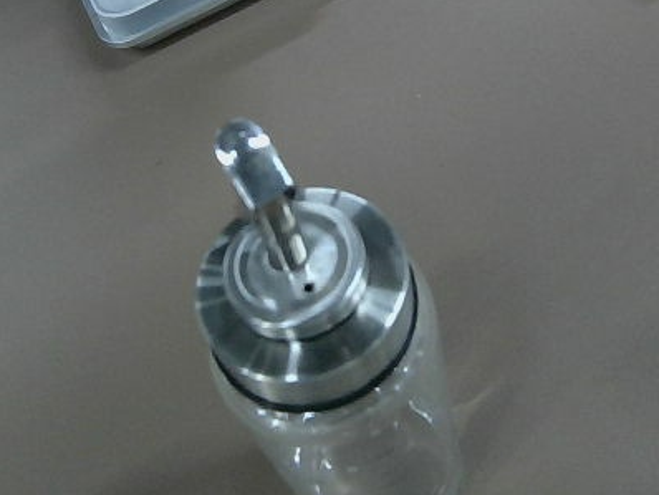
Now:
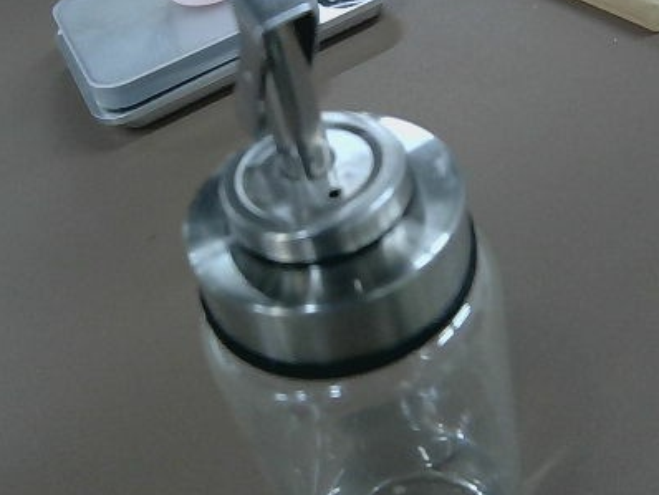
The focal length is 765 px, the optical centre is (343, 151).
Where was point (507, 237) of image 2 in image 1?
[473, 184]
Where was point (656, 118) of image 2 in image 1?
[620, 72]
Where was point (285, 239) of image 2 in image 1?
[270, 326]
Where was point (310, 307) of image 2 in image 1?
[291, 375]
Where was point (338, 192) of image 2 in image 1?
[311, 287]
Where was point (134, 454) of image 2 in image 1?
[151, 362]
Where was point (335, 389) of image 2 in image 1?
[306, 417]
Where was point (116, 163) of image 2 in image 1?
[123, 84]
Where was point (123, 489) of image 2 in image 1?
[142, 391]
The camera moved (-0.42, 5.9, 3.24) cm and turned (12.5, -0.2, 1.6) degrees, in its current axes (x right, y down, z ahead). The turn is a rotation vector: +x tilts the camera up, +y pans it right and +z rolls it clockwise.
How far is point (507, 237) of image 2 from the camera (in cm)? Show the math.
In image 1: (473, 184)
Lens distortion: small
With the camera's turn undone = (473, 184) rotated by (-12.5, 0.2, -1.6) degrees = (483, 352)
Disparity in y = 352 - 237 = 115 px
Pixels from centre = 352 - 151 = 201 px
Depth = (focal length * move down - pixels from centre * move ahead) / disparity = (765 * 5.9 - 201 * 3.24) / 115 = (4513.5 - 651.24) / 115 = 3862.26 / 115 = 33.6 cm
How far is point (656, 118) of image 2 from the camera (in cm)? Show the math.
In image 1: (620, 72)
Lens distortion: small
With the camera's turn undone = (620, 72) rotated by (-12.5, 0.2, -1.6) degrees = (623, 232)
Disparity in y = 232 - 118 = 114 px
Pixels from centre = 232 - 151 = 81 px
Depth = (focal length * move down - pixels from centre * move ahead) / disparity = (765 * 5.9 - 81 * 3.24) / 114 = (4513.5 - 262.44) / 114 = 4251.06 / 114 = 37.3 cm
